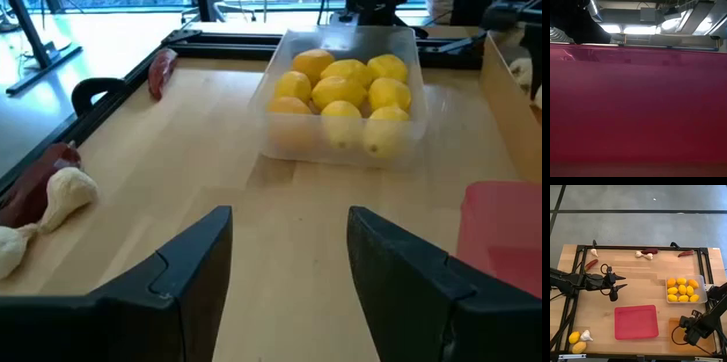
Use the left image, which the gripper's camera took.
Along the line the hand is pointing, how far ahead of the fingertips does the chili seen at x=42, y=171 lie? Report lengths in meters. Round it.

0.28 m

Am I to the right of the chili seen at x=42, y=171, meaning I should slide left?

Yes

